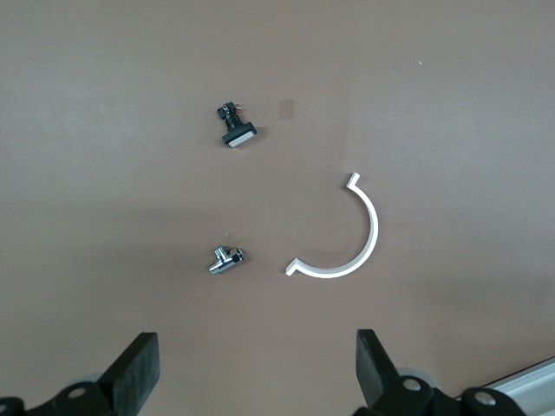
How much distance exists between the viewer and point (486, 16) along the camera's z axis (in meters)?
0.495

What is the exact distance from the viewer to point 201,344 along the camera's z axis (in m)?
0.582

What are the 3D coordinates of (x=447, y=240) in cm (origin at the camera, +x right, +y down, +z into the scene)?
(26.9, 4.6, 54.0)

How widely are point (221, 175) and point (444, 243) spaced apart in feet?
1.235

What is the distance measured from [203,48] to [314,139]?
0.223 metres

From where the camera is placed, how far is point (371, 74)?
20.15 inches

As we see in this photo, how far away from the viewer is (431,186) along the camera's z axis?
0.530m

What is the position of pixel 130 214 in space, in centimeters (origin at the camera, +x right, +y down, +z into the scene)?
(-24.9, 0.5, 55.7)

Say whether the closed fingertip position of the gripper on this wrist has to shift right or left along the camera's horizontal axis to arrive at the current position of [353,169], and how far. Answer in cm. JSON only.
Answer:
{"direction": "right", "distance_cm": 12.6}

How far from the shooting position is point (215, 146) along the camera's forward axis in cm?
53.6

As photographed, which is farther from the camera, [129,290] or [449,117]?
[129,290]

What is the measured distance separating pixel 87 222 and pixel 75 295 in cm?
13.4

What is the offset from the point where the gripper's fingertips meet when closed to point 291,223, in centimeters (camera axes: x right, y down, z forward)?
(2.9, -4.4, 38.2)

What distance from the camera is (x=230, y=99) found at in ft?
1.723

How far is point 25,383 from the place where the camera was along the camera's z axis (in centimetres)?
60.2

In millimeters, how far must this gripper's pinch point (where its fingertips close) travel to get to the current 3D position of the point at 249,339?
443

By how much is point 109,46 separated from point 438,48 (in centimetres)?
50.7

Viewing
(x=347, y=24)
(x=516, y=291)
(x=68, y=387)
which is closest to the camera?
(x=68, y=387)

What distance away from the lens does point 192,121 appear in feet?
1.746

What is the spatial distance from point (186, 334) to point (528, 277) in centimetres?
57.7

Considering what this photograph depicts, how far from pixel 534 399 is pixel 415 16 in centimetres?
63.5

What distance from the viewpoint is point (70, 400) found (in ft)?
0.325

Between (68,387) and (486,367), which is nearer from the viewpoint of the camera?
(68,387)

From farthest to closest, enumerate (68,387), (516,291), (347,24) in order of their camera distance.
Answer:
(516,291) > (347,24) > (68,387)

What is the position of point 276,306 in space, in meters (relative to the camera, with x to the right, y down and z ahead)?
(-0.007, 0.160, 0.567)

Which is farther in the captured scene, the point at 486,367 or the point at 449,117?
the point at 486,367

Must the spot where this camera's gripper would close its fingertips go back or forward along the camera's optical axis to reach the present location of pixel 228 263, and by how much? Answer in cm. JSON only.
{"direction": "forward", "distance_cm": 37.6}
